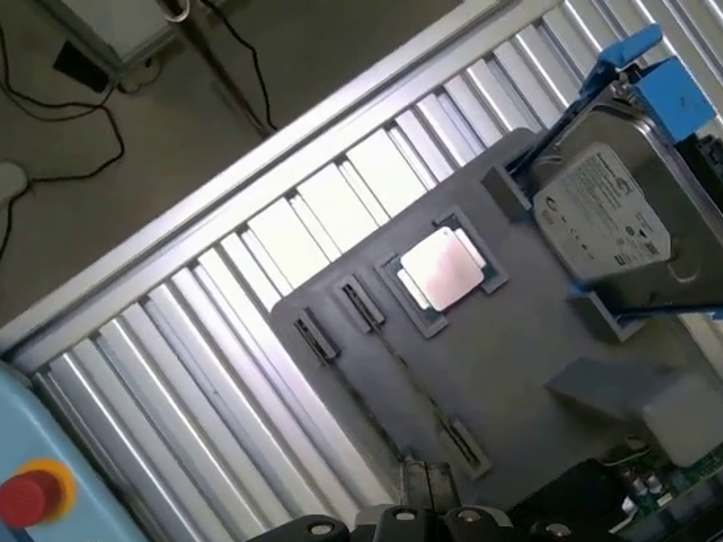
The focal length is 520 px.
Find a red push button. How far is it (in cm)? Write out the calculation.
Pixel: (26, 496)
Endpoints: (17, 475), (40, 520)
Size in pixels = √((40 - 17)² + (520 - 475)²) = 51 px
Real size ≈ 2.8 cm
Distance = focal length × real size / size in pixels = 520 × 2.8 / 51 = 28.5 cm
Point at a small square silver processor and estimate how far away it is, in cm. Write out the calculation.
Pixel: (440, 269)
Endpoints: (409, 292), (473, 247)
Size in pixels = √((473 - 409)² + (292 - 247)²) = 78 px
Real size ≈ 4.9 cm
Distance = focal length × real size / size in pixels = 520 × 4.9 / 78 = 32.7 cm
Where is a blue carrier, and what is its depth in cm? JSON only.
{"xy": [623, 223], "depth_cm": 23.6}
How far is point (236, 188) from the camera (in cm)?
34.2
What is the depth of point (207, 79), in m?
1.190
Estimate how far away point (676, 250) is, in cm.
21.4
